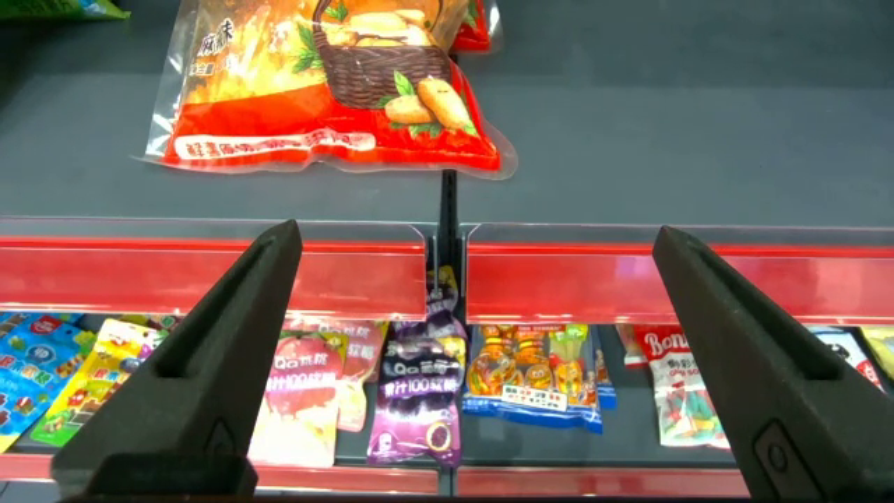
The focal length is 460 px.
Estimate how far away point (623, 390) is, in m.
0.52
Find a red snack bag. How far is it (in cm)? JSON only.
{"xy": [321, 78], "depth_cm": 19.8}
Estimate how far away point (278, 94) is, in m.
0.20
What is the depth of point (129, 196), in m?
0.21
